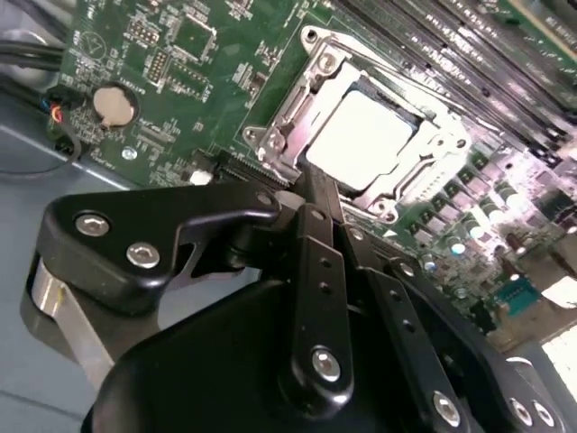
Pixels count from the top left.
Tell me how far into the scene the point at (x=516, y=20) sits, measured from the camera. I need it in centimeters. Close to 14.9 cm.
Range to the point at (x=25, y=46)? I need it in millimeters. Its depth is about 178 mm.
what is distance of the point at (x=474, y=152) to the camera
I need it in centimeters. Close to 18.7 cm.
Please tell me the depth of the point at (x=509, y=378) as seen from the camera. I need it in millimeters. Depth: 85 mm.
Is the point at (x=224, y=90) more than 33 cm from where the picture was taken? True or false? false
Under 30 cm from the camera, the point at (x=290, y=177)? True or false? true
